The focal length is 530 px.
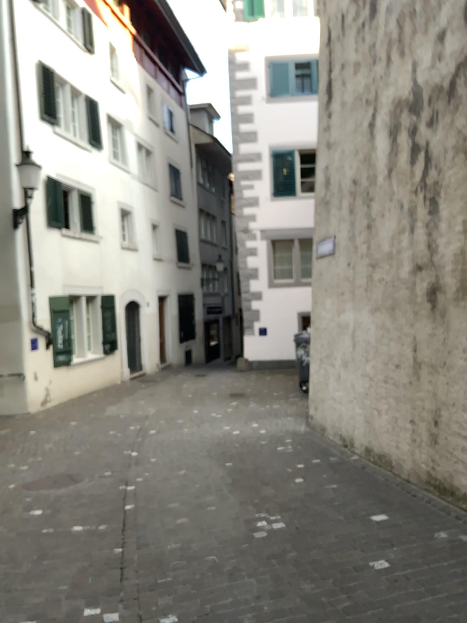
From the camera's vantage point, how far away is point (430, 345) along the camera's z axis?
438 cm

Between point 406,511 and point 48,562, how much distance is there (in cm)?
263

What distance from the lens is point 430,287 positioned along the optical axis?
14.4 feet

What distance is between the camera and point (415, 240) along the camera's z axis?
14.8ft

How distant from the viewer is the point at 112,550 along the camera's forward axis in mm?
3760

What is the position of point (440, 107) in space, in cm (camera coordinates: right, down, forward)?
(165, -157, 419)

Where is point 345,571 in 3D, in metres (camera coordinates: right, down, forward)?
(0.66, 1.57, 3.10)

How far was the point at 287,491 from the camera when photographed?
474 centimetres

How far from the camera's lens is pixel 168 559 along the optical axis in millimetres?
3504

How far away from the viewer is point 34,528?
171 inches

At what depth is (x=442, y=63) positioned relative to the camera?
4.17 metres

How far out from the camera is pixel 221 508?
4465 mm

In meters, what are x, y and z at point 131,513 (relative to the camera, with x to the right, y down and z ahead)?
(-0.88, 1.82, 4.58)

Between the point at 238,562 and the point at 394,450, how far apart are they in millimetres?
2107

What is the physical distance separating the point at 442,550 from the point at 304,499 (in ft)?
4.59
